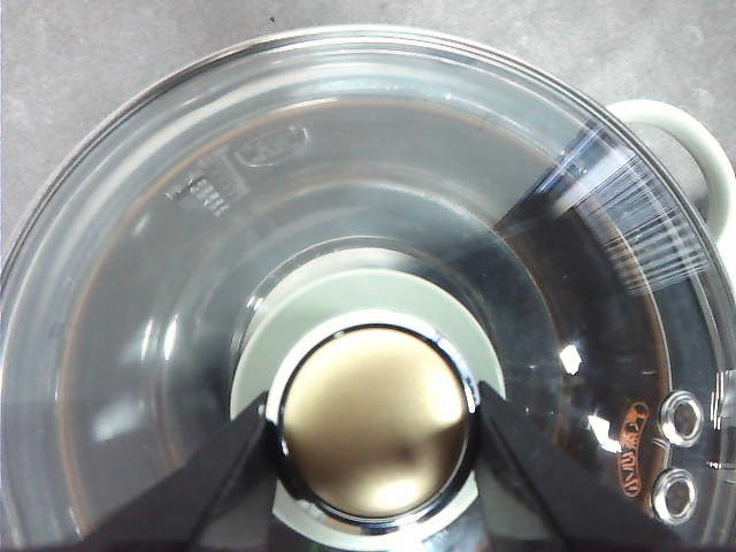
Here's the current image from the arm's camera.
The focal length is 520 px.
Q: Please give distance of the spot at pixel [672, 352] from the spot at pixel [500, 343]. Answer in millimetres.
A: About 90 mm, straight-line.
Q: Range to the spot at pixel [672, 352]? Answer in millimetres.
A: It's about 177 mm away.
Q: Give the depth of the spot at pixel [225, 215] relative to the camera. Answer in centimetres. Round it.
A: About 22 cm.
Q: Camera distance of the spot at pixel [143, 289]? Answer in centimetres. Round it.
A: About 20 cm.
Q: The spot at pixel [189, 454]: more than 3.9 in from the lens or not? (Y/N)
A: Y
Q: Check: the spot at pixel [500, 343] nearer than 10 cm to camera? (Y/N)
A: N
